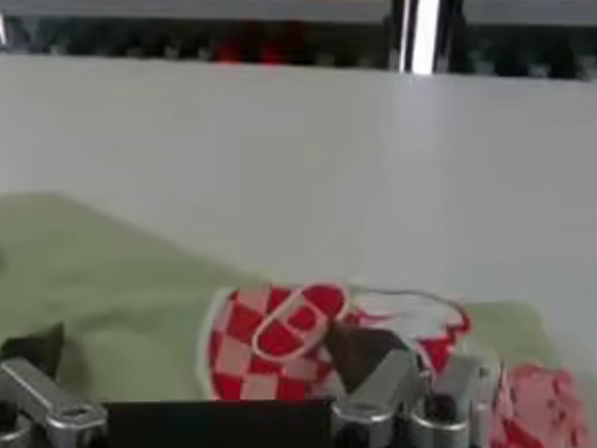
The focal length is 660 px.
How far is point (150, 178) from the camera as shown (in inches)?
14.48

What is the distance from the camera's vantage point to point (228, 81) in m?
0.498

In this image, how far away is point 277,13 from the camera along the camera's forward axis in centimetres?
100.3

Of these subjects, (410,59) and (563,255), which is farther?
(410,59)

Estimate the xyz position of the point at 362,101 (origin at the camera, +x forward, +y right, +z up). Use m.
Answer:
(0.462, 0.041, 0.083)

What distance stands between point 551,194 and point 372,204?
0.090 m

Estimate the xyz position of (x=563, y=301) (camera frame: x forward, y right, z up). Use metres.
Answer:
(0.287, 0.104, -0.031)

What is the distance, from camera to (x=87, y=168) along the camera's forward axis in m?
0.379

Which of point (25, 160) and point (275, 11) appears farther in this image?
point (275, 11)

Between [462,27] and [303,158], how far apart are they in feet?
2.150

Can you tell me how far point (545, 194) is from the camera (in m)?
0.359

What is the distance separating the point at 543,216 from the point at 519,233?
21 mm

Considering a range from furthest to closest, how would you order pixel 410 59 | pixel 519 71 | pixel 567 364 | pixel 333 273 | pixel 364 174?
pixel 519 71 > pixel 410 59 > pixel 364 174 > pixel 333 273 > pixel 567 364

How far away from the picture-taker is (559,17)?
0.949m

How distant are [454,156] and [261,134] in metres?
0.115

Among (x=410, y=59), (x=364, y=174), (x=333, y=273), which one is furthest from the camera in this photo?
(x=410, y=59)

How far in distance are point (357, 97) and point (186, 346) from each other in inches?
11.32

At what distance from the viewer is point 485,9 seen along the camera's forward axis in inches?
37.63

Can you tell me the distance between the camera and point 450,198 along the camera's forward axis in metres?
0.354

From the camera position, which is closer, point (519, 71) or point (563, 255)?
point (563, 255)

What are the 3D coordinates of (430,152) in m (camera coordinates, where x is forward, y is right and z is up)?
(0.399, 0.074, 0.042)

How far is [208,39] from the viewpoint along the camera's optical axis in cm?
125.1

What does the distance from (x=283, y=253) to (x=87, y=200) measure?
115 mm
